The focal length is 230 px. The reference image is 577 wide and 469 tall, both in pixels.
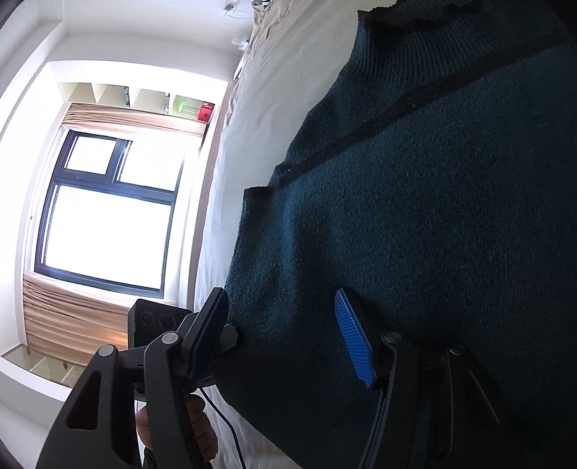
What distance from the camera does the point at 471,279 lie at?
7.2 centimetres

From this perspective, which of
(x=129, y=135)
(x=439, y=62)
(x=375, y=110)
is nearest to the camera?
(x=439, y=62)

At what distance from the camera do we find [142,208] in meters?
2.439

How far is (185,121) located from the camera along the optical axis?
2.489 metres

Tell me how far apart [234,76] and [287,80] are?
7.318 ft

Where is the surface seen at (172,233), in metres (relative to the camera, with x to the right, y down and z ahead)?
(-1.372, -0.011, 2.525)

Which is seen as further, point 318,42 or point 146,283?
point 146,283

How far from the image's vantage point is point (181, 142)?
102.05 inches

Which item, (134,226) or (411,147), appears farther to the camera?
(134,226)

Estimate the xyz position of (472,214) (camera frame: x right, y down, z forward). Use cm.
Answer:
(7.5, -0.8, 7.2)

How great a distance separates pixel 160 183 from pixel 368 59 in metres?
3.045

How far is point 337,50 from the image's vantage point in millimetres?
185

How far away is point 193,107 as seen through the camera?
8.079ft

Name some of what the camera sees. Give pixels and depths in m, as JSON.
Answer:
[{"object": "dark teal knitted sweater", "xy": [420, 224], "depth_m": 0.096}]

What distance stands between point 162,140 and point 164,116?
0.317 m

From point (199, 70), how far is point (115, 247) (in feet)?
7.170

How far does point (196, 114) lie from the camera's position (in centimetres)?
257.8

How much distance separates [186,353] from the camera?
7.0 cm
